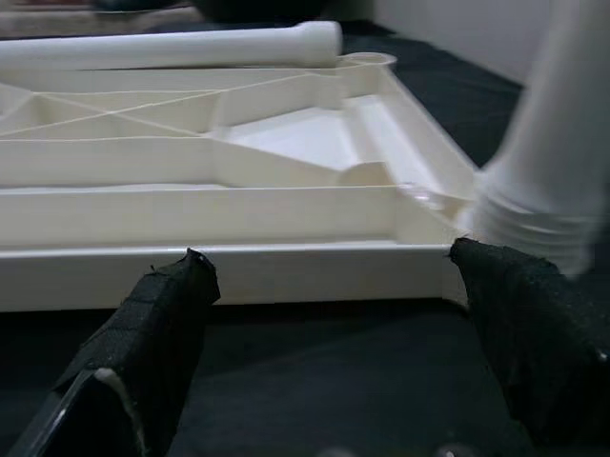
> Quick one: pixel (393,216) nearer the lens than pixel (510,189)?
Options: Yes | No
No
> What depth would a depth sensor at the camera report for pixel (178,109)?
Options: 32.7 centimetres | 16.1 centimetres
32.7 centimetres
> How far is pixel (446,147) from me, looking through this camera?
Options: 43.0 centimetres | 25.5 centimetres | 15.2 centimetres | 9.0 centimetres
25.5 centimetres
